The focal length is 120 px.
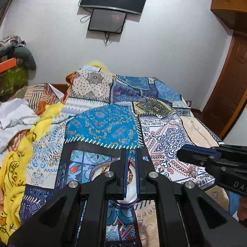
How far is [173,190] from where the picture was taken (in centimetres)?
6.3

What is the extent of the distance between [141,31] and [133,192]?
158.3 centimetres

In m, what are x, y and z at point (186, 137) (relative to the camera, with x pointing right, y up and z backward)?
(0.200, -0.046, -0.334)

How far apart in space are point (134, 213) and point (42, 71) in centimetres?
176.0

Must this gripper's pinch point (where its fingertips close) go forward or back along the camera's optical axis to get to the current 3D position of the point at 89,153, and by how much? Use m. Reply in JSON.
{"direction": "forward", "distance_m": 0.128}

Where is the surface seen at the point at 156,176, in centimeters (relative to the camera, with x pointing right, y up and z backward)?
(2.3, -3.8, -7.4)

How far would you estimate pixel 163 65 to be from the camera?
57.22 inches

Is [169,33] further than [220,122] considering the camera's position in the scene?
No

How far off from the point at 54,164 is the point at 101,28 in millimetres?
1379

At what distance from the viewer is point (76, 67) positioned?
51.20 inches

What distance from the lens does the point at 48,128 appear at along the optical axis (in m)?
0.364

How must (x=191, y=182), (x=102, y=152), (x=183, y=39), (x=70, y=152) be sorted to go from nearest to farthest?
(x=191, y=182)
(x=70, y=152)
(x=102, y=152)
(x=183, y=39)

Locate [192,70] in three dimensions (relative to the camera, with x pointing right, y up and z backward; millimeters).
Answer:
(1104, 868, -1527)

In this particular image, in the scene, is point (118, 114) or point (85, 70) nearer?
point (118, 114)

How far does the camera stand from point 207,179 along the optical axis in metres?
0.198

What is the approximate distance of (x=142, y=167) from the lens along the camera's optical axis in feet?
0.287

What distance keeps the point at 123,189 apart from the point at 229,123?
1.475 meters

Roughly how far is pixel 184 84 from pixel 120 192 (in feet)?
6.691

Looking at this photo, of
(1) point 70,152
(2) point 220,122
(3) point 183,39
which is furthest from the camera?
(2) point 220,122

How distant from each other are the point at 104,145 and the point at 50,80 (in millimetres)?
1552

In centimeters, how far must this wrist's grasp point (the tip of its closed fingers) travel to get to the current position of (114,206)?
13.1

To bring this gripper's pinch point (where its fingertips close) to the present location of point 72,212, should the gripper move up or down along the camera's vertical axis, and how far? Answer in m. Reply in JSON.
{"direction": "down", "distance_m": 0.016}

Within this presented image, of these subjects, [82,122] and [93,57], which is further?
[93,57]

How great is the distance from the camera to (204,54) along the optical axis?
1333mm

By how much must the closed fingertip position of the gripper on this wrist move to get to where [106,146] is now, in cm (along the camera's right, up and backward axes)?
(-5.3, -2.6, -17.0)

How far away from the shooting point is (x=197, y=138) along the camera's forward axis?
1.187ft

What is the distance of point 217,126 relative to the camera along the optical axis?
1.531 m
